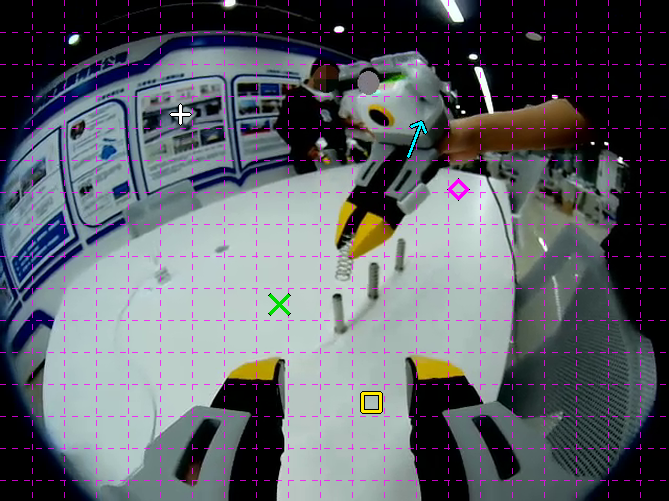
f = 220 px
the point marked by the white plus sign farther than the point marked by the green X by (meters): 0.963
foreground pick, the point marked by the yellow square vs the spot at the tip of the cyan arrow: spot at the tip of the cyan arrow
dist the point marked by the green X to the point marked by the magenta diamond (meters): 0.963
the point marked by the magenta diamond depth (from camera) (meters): 0.916
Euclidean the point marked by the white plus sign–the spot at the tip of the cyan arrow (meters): 2.231
